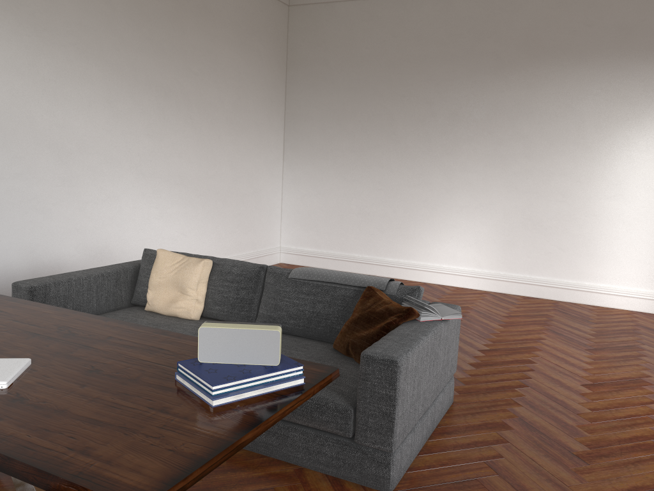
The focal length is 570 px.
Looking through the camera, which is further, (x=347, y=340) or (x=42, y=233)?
(x=42, y=233)

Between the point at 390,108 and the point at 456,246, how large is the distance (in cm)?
201

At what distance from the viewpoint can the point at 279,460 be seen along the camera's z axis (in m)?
2.86

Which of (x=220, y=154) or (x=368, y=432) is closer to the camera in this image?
(x=368, y=432)

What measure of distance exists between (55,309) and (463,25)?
606cm

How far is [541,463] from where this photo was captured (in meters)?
2.96

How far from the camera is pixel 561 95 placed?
6.57 meters

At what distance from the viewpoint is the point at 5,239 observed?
4.54 metres

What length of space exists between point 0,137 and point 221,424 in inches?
152

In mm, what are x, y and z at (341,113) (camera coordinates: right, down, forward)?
(198, -1986, 7796)

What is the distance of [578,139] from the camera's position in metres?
6.55

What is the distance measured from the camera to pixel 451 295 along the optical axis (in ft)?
22.5

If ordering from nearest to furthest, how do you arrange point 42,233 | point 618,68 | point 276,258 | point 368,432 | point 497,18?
point 368,432 < point 42,233 < point 618,68 < point 497,18 < point 276,258

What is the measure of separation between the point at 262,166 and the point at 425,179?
222 cm

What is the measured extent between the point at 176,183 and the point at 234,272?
269 centimetres

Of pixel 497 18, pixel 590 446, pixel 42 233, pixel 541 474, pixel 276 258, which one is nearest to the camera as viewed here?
pixel 541 474

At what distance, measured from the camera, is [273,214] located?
8205 millimetres

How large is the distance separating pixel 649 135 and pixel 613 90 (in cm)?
64

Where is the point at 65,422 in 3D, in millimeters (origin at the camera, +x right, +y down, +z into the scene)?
(-719, 451, 1556)

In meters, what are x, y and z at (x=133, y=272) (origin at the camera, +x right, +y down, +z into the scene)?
(-1.48, 0.11, 4.33)

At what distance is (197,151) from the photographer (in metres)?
6.54

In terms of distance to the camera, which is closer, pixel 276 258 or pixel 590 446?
pixel 590 446

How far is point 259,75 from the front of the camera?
7.50 metres
